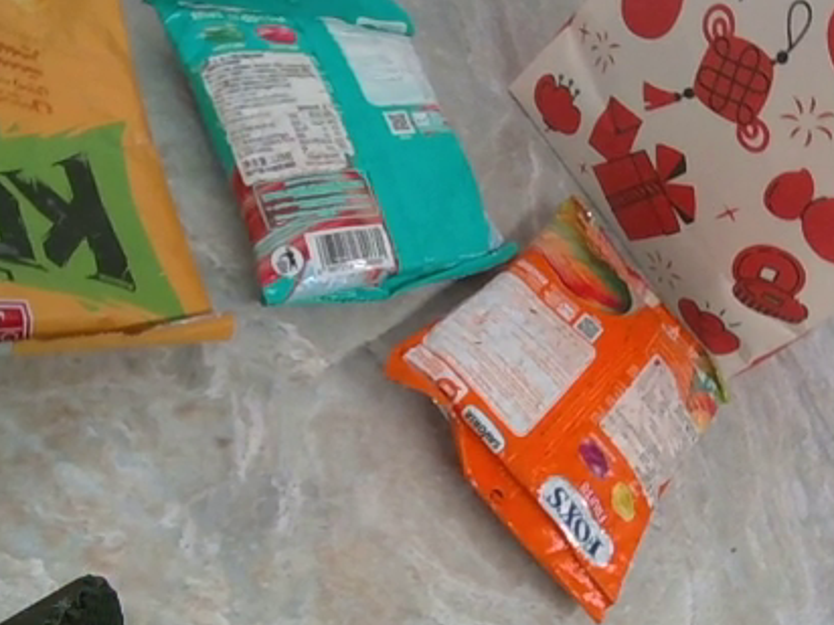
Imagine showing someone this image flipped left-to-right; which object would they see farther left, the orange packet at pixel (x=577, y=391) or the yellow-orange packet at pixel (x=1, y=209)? the orange packet
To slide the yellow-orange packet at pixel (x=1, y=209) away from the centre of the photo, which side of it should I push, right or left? right
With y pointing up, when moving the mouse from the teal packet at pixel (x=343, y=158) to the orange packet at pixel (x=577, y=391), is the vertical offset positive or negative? negative
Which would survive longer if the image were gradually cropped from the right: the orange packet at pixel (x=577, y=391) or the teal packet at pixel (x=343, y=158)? the teal packet
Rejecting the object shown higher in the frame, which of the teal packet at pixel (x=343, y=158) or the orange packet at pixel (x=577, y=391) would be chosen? the orange packet
